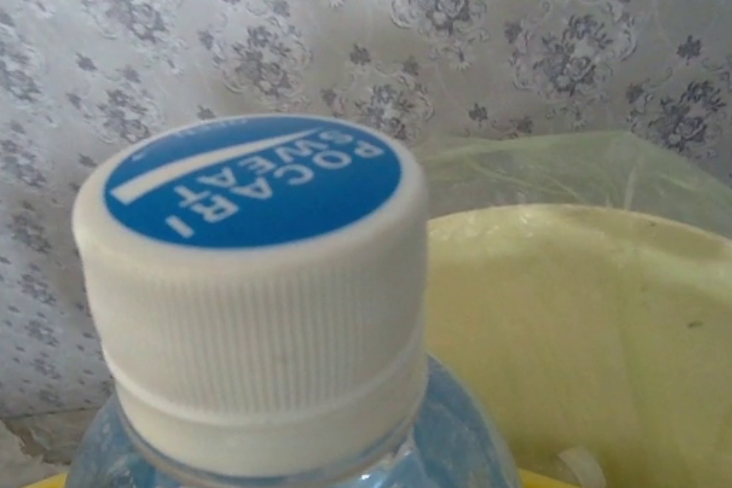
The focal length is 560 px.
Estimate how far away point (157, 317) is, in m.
0.052
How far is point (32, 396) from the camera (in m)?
0.791
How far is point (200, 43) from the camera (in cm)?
35.4
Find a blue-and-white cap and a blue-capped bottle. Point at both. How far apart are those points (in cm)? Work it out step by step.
Blue-and-white cap: pixel (252, 245), depth ≈ 5.1 cm
Blue-capped bottle: pixel (285, 470), depth ≈ 5.9 cm
Difference across the image ≈ 2.4 cm
Depth difference = 5.9 − 5.1 = 0.8 cm
Straight-line distance = √(difference across the image² + depth difference²) = √(2.4² + 0.8²) = 2.5 cm
